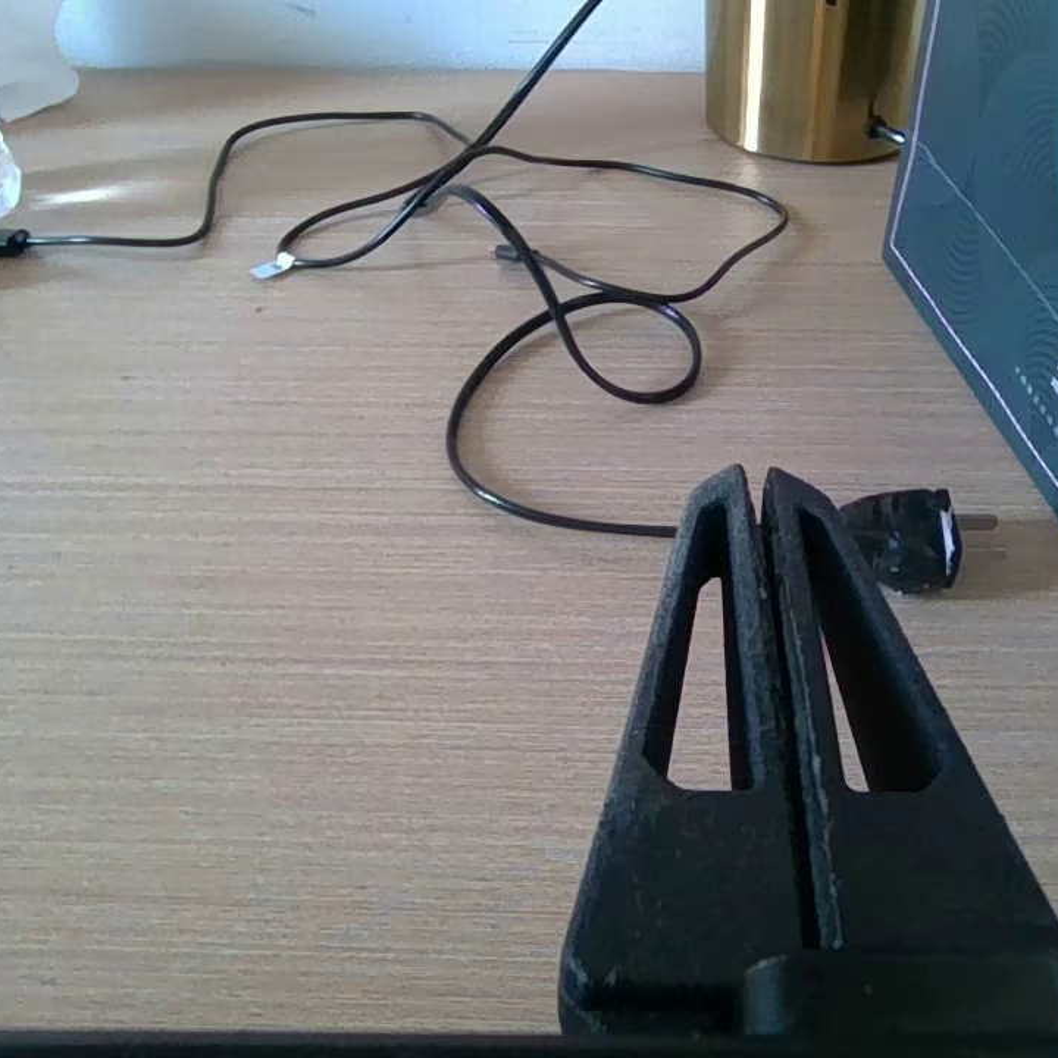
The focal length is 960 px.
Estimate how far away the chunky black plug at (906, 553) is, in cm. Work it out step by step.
Real size ≈ 3.1 cm
Opposite edges: (894, 491), (915, 593)
Size in the image = √((915 - 894)² + (593 - 491)²) = 104 px
Depth = focal length × real size / size in the image = 960 × 3.1 / 104 = 28.6 cm
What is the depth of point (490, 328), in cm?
38.0
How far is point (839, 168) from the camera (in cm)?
46.6
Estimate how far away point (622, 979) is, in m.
0.068
